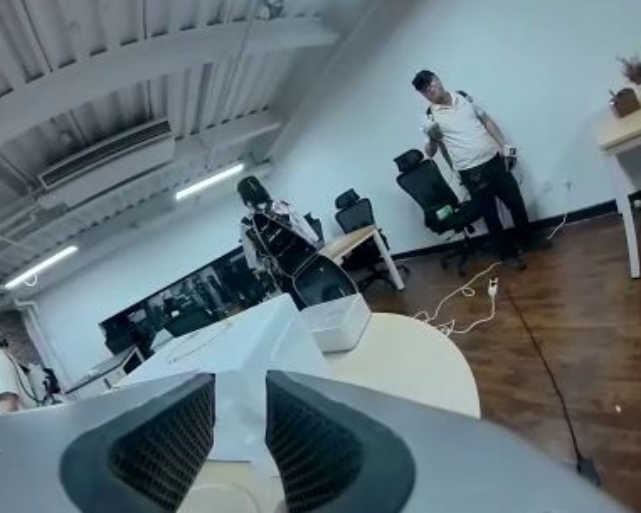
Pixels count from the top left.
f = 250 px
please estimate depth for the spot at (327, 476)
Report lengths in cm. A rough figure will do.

approx. 7 cm

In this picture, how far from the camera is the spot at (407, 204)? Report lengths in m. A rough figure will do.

approx. 3.09 m

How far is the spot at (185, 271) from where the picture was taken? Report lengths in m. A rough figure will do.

approx. 3.86 m

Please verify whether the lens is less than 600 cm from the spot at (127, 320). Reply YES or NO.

YES

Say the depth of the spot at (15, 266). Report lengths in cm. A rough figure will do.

approx. 205 cm

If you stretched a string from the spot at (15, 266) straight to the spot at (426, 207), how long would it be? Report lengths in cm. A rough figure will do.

approx. 556 cm

